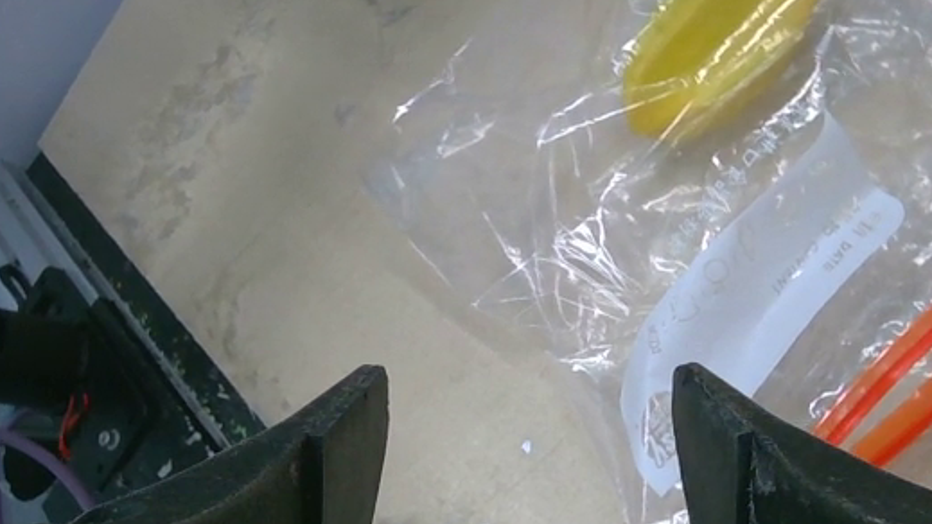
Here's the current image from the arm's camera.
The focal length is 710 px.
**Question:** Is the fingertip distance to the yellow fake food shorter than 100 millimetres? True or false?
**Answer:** False

